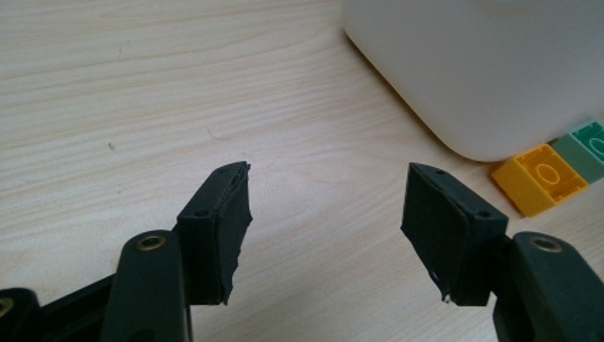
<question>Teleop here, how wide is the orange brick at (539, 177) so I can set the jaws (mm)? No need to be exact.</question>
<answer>Probably around 37 mm.</answer>
